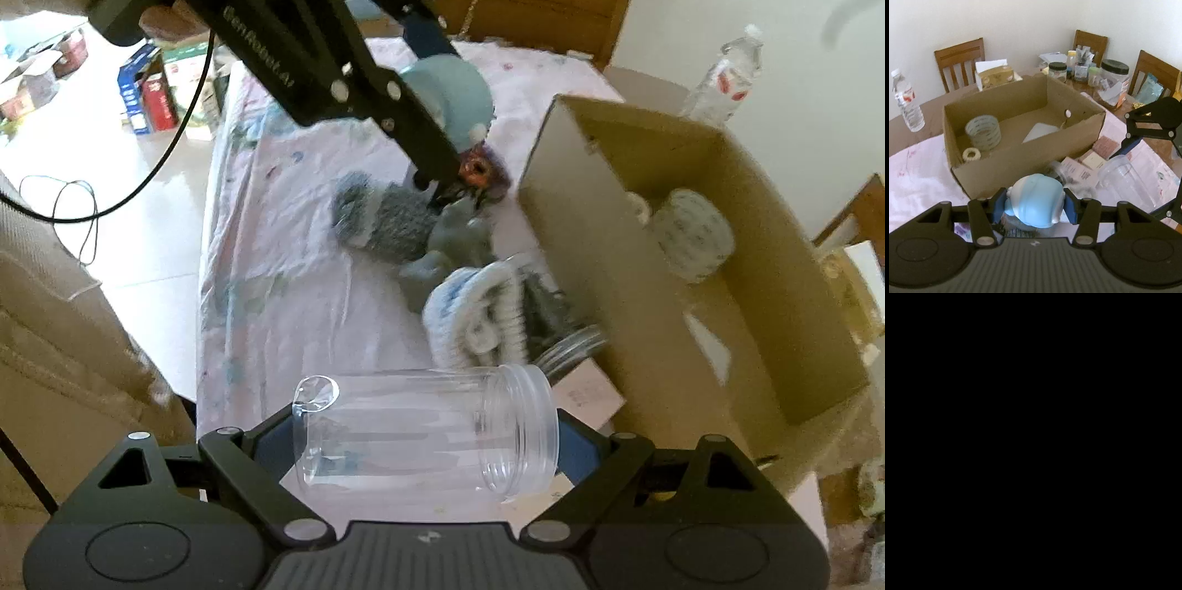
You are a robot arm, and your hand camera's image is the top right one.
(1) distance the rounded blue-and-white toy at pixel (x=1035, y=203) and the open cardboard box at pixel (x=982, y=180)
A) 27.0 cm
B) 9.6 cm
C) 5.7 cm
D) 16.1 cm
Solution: D
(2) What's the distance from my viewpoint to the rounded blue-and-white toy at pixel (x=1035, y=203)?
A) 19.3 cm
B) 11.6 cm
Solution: B
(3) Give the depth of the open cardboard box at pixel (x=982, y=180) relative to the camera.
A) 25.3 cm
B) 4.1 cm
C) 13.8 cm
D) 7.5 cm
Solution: A
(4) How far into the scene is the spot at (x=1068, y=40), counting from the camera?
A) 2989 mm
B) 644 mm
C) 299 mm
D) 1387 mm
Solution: D
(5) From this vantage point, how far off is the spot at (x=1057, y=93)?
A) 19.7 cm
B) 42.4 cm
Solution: B
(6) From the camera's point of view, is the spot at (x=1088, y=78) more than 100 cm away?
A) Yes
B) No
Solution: B
